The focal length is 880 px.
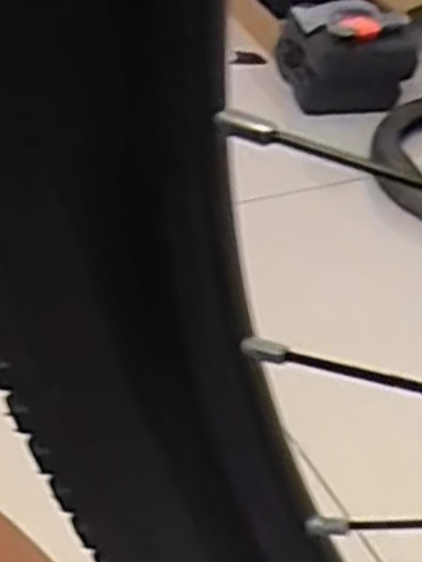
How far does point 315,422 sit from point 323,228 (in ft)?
1.155

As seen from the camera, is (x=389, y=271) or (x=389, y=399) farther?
(x=389, y=271)

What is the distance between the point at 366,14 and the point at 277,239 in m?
0.514

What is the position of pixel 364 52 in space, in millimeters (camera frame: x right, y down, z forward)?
(248, -363, 1439)

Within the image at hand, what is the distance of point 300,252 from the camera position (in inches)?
44.81

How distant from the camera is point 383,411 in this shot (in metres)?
0.856

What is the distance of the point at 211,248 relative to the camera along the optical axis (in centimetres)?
16.9

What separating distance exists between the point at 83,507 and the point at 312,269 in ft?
3.128

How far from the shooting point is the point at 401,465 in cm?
87.8

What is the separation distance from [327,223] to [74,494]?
0.968 meters

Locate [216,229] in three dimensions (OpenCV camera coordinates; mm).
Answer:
(1, -9, 164)

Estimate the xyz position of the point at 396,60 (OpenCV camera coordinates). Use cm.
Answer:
(29.9, -35.1, 143.6)

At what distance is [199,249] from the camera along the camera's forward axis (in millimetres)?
171

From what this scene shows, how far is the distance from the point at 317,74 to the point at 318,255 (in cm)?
44.7

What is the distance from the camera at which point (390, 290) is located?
3.676 ft

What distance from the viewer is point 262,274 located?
3.762 feet

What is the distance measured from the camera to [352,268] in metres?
1.127

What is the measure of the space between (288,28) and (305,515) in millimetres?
1430

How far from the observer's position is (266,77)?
5.198ft
